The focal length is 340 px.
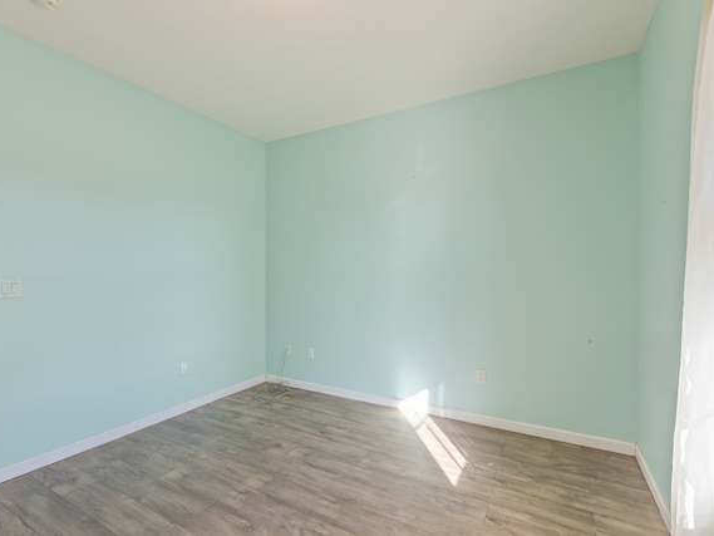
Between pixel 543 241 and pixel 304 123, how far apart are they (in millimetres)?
2448

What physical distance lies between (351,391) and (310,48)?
2929 mm

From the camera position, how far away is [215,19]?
6.41 feet

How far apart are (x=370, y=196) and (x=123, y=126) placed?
83.1 inches

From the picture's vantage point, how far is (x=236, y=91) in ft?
9.01

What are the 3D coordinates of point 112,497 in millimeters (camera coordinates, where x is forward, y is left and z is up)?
(1836, 1376, -1288)

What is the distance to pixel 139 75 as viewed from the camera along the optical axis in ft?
8.18

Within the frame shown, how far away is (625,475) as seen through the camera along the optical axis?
6.93 ft

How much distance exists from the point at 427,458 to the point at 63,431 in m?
2.47

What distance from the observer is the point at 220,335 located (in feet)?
11.0

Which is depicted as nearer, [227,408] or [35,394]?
[35,394]

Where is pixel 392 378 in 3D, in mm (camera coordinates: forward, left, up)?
(3159, -322, -1032)

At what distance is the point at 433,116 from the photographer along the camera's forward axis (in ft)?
9.72

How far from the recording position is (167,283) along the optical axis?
285cm

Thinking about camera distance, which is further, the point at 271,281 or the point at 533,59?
the point at 271,281

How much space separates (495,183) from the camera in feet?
8.93

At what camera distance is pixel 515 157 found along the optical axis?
2.66m

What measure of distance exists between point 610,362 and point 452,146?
1.99 meters

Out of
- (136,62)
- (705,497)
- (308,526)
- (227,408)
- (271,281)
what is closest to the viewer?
(705,497)

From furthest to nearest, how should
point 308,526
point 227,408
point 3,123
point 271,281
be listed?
point 271,281 → point 227,408 → point 3,123 → point 308,526

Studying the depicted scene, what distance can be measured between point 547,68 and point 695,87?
1.54 m

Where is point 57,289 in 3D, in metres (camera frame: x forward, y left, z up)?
(2.17, 2.01, -0.14)

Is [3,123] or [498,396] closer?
[3,123]
